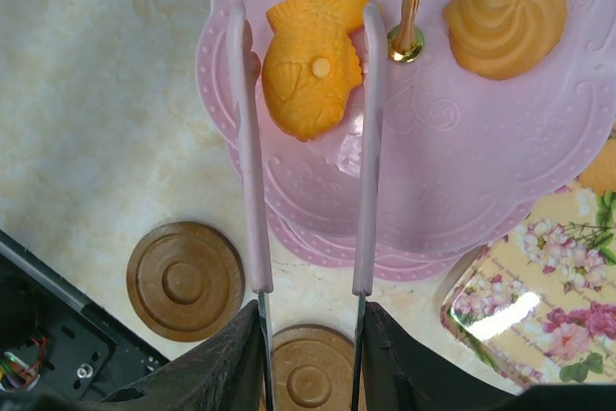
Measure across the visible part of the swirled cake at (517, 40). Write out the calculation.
Physical size ≈ 3.8 cm
Opposite edges: (449, 40), (559, 40)
Apparent size = 559 − 449 = 110 px
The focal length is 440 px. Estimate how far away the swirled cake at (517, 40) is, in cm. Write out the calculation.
Depth = focal length × physical size / apparent size = 440 × 3.8 / 110 = 15.2 cm
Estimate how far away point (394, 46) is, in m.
0.162
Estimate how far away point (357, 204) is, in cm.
17.2
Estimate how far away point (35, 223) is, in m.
0.420
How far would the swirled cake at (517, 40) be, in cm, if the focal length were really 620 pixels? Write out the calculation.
Depth = focal length × physical size / apparent size = 620 × 3.8 / 110 = 21.4 cm
